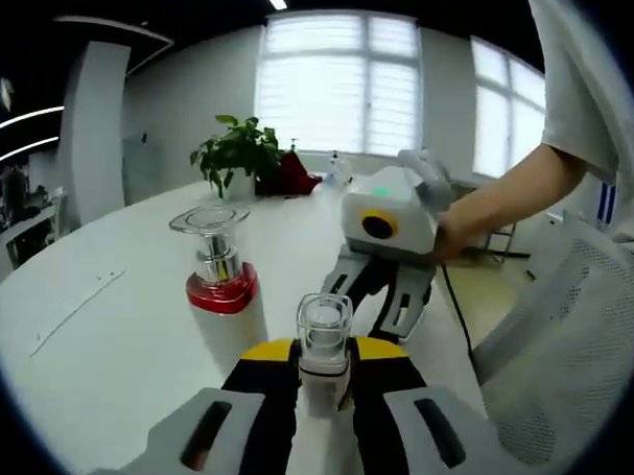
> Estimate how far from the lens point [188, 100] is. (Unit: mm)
2079 mm
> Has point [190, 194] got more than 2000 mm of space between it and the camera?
No
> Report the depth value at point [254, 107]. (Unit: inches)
82.0 in
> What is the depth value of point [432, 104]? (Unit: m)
1.815 m
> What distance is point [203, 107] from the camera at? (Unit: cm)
210.9 cm
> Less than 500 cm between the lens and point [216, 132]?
Yes
